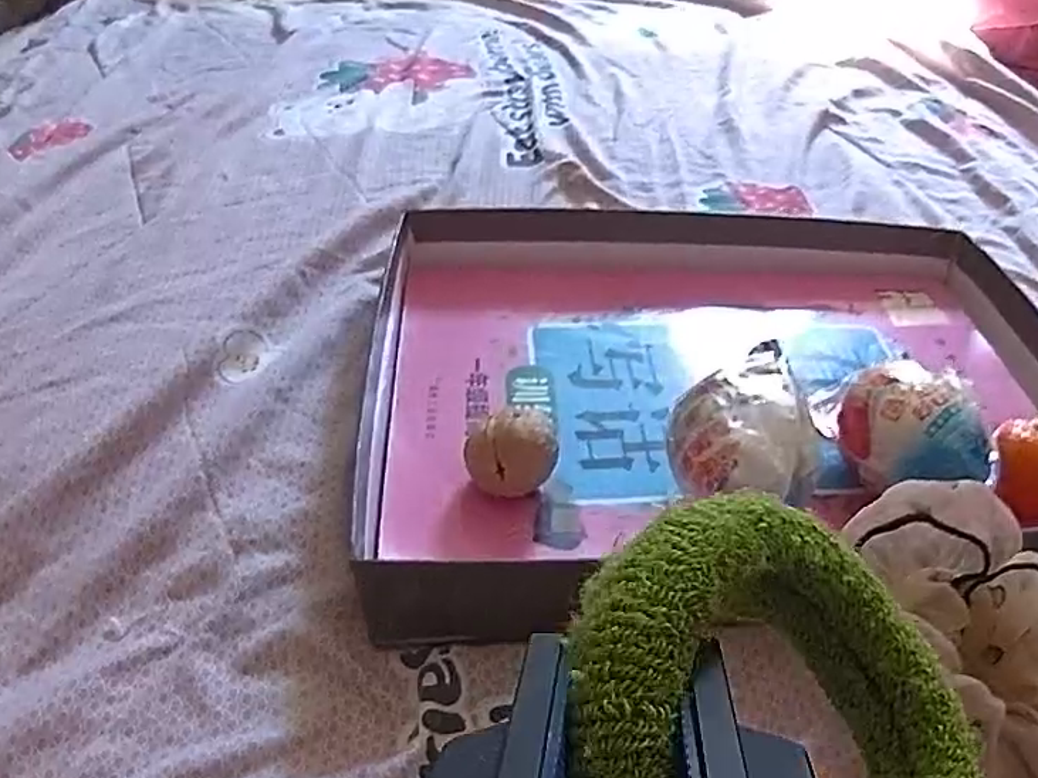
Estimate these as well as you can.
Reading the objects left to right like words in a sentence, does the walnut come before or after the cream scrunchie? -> before
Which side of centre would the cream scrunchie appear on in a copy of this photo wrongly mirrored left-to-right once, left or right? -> left
